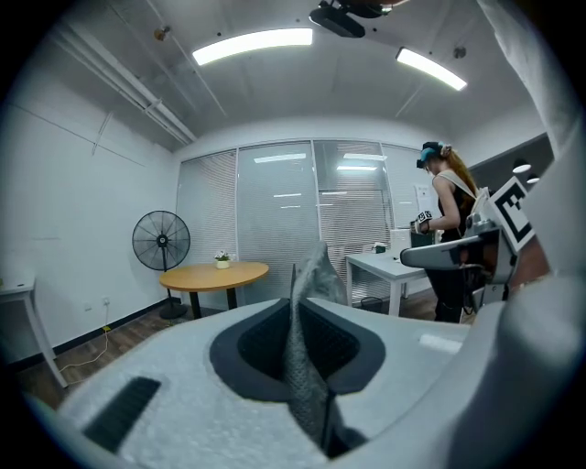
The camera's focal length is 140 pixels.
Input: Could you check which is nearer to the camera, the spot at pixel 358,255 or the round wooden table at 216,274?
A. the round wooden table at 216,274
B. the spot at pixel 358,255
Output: A. the round wooden table at 216,274
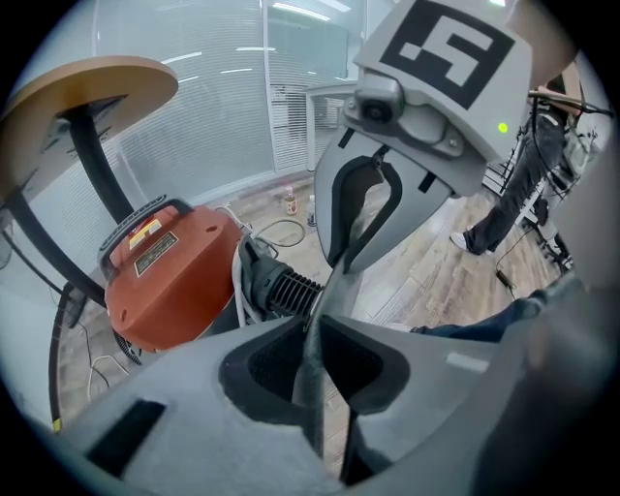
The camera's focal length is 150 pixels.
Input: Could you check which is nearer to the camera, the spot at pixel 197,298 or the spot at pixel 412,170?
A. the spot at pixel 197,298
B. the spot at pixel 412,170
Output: B. the spot at pixel 412,170
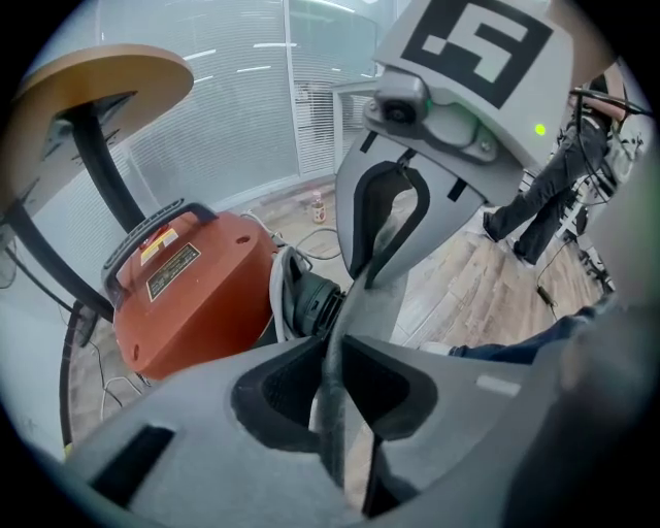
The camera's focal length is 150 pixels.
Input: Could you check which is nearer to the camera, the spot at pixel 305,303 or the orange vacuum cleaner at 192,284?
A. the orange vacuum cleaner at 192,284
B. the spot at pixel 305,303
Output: A. the orange vacuum cleaner at 192,284
